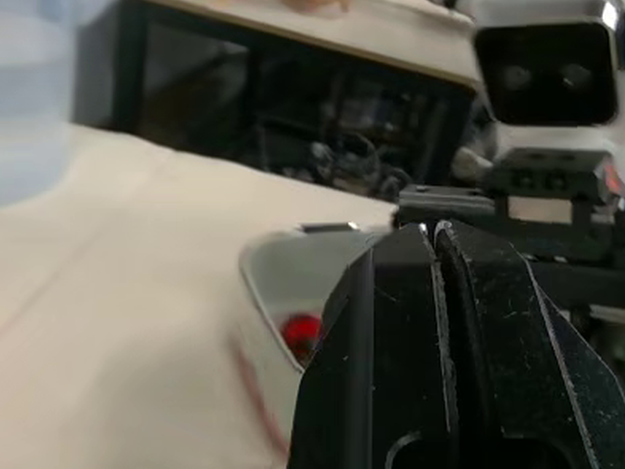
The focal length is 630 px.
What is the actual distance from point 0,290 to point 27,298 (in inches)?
0.81

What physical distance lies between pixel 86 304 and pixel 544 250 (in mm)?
344

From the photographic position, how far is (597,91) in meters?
0.18

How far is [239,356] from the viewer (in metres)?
0.42

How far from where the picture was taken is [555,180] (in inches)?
7.32

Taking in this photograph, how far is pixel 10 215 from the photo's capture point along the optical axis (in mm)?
522

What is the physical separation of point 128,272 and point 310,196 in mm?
227

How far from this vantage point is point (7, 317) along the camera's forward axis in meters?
0.43

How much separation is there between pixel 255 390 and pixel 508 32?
0.28 m

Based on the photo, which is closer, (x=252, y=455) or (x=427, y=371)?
(x=427, y=371)

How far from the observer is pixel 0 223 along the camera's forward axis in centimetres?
51.2

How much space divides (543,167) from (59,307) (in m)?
0.35

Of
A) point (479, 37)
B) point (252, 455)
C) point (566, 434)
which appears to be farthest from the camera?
point (252, 455)

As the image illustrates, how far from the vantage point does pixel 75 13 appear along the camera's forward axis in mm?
538

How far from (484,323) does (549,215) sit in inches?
5.28

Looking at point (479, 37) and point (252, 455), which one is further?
point (252, 455)

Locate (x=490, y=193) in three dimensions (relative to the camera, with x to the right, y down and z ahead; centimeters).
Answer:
(5.9, -1.3, 20.1)

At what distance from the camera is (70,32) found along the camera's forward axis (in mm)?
538

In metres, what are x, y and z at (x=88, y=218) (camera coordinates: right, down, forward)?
(-0.184, -0.014, 0.539)

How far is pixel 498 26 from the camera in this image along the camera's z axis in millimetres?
180

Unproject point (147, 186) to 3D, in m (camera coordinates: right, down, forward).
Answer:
(-0.152, -0.045, 0.599)

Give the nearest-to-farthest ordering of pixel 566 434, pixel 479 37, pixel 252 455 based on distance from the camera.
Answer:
pixel 566 434 → pixel 479 37 → pixel 252 455
